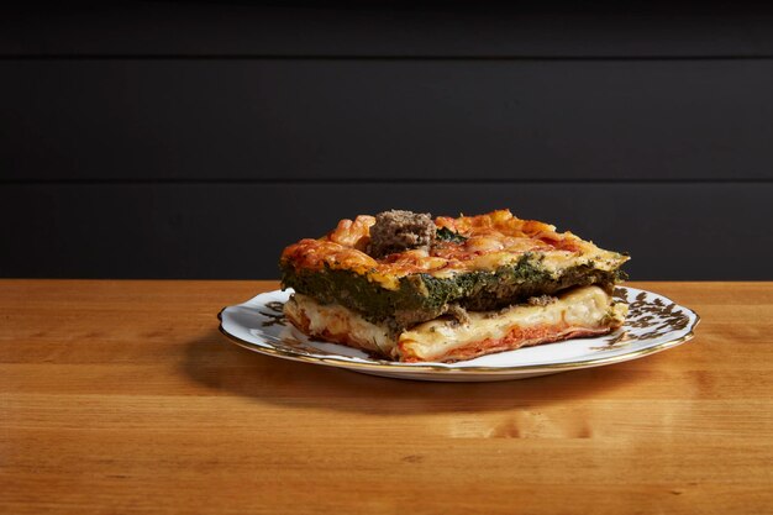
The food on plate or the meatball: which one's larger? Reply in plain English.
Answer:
The food on plate, by longest dimension.
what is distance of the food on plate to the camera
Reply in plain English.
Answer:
Depth: 0.629 m.
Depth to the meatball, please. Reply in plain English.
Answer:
About 0.675 m from the camera.
